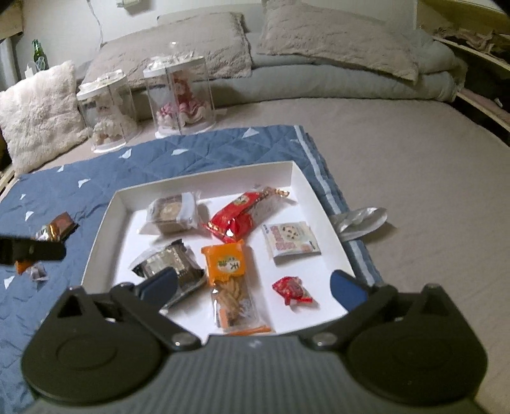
Operator: From where this photo was taken, how far away is the white cookie pack?
A) 0.542 metres
B) 0.314 metres
Robot: B) 0.314 metres
Operator: What's the depth to the silver wrapper?
A) 0.336 metres
B) 0.602 metres
Robot: A) 0.336 metres
Operator: Does the small red candy surpass 0.011 metres in width?
A) No
B) Yes
Robot: B) Yes
Operator: Distance between the orange packet at pixel (x=228, y=267) and the white cookie pack at pixel (x=290, y=240) please
A) 0.653 metres
B) 0.094 metres
C) 0.342 metres
D) 0.179 metres
Robot: B) 0.094 metres
